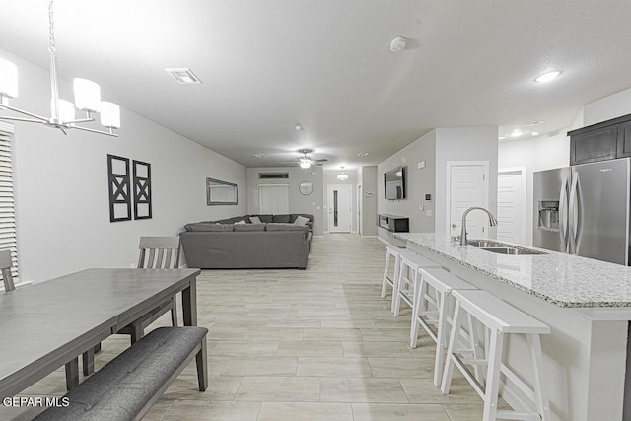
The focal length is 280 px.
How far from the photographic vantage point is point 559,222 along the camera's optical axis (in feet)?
12.7

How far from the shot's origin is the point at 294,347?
8.10 ft

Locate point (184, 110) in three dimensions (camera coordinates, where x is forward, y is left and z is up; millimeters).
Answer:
(3961, 1839, 1402)

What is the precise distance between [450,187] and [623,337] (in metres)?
4.23

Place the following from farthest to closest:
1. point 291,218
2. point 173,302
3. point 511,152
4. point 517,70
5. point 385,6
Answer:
point 291,218, point 511,152, point 517,70, point 173,302, point 385,6

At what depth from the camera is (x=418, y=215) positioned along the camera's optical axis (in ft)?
19.8

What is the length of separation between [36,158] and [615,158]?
6.26m

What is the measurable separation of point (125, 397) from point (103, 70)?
2935 millimetres

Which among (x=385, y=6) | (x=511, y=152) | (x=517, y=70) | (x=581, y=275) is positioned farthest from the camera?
(x=511, y=152)

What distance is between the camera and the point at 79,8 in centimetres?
186

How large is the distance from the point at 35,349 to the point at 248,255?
422 centimetres

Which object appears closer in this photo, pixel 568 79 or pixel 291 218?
pixel 568 79

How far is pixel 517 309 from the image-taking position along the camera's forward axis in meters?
1.61

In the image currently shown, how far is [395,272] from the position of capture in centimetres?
329

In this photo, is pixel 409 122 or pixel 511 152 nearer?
pixel 409 122

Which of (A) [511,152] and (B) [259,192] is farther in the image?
(B) [259,192]

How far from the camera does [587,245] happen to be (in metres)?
3.47

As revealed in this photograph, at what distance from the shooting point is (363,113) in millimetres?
4168

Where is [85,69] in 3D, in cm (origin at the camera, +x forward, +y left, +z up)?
(273, 223, 137)

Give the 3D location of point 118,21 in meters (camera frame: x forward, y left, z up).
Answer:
(1.99, 1.39, 1.34)

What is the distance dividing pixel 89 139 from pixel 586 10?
4789 millimetres

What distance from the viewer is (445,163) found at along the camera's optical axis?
16.8 ft

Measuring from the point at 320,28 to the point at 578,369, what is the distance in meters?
2.51
